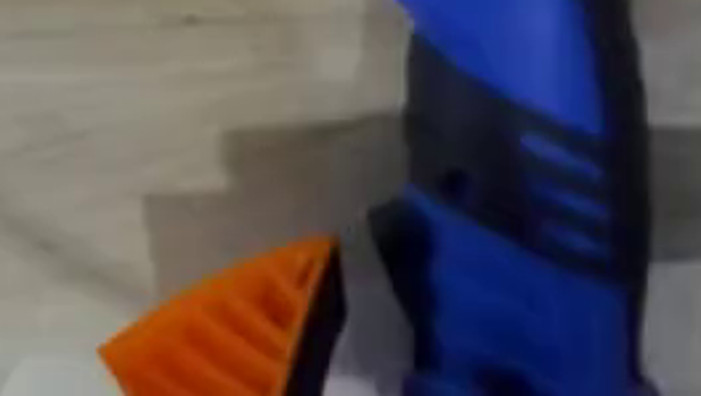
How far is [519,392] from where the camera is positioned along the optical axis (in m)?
0.185

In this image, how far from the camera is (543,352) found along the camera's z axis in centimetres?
18.2

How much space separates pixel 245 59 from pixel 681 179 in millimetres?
97

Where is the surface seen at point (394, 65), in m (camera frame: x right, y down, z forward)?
(0.009, -0.027, 0.201)

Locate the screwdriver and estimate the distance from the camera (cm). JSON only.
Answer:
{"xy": [519, 344], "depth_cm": 18.2}

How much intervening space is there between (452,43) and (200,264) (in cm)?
8.3

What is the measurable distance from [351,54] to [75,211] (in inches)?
2.57

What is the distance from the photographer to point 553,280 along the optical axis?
17.7cm

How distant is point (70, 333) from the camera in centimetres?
22.7

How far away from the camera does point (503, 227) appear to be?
0.174m

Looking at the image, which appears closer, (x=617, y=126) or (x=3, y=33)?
(x=617, y=126)

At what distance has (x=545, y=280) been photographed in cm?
17.7

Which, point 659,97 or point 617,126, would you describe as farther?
point 659,97

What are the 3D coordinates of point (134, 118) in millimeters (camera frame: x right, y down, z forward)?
(-42, -16, 207)

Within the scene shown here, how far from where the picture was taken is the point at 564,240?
174 mm

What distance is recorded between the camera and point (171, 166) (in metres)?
0.210

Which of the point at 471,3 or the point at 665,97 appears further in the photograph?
the point at 665,97

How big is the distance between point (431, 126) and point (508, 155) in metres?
0.015
